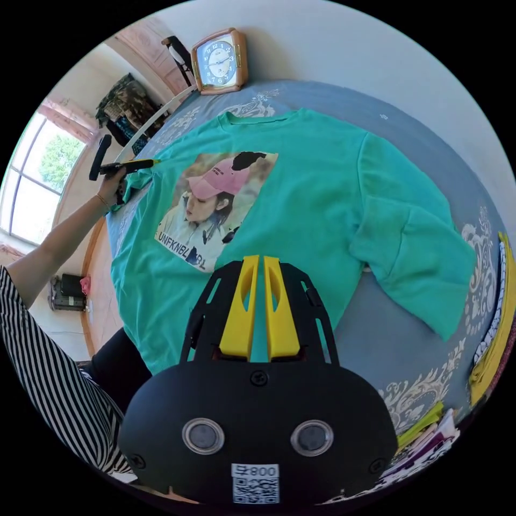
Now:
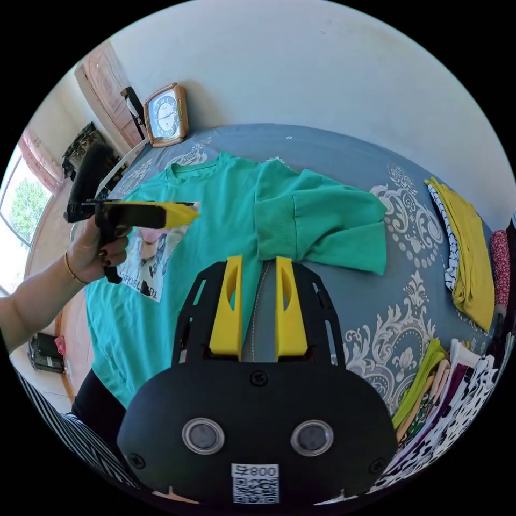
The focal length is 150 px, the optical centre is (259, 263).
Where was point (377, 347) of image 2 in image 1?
[403, 399]
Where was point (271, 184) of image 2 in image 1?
[370, 176]
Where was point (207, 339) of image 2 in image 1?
on the gripper
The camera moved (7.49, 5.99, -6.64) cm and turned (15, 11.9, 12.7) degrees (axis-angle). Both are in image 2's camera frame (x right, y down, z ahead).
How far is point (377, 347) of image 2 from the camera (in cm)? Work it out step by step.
Same point in image 1: (403, 399)
Lens distortion: too large to triangulate
Depth by eye ≈ 16.0 cm
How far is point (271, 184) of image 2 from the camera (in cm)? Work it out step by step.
Same point in image 1: (370, 176)
Lens distortion: too large to triangulate
Depth by eye ≈ 29.3 cm
